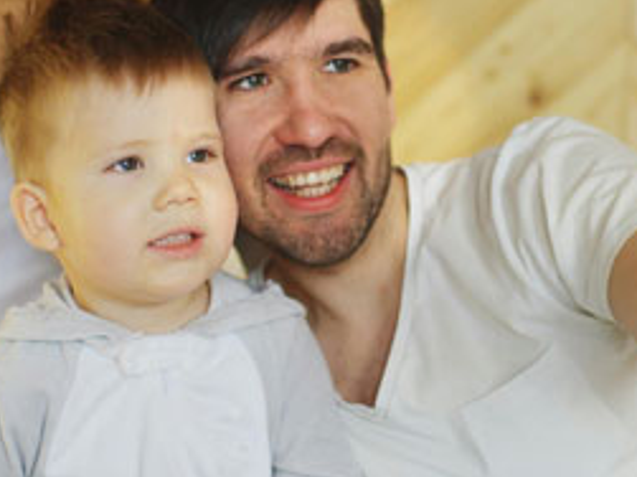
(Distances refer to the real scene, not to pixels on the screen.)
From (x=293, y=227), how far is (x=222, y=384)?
211 mm

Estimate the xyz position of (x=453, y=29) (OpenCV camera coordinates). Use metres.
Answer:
(0.29, -0.45, 2.64)

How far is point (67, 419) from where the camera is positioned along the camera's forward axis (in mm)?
1133

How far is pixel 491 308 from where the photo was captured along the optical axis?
4.24 ft

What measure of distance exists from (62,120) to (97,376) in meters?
0.24

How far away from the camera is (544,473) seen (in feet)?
4.07

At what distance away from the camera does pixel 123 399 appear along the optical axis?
114 centimetres

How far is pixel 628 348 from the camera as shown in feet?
4.18

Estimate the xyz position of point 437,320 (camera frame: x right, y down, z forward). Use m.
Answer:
(0.13, 0.09, 1.32)

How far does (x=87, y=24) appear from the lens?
116 cm

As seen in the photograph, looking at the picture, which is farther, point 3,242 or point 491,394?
point 3,242

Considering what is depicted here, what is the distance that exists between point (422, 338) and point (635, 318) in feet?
0.98

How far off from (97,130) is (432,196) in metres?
0.44

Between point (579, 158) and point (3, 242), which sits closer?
point (579, 158)

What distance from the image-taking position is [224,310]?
1197 millimetres

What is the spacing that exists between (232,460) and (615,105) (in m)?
1.80

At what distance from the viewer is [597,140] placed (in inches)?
50.7

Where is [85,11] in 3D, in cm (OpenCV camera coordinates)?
(-22, -22, 118)

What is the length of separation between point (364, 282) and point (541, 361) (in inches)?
9.3

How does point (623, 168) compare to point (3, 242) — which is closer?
point (623, 168)

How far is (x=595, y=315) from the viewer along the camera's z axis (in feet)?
4.11
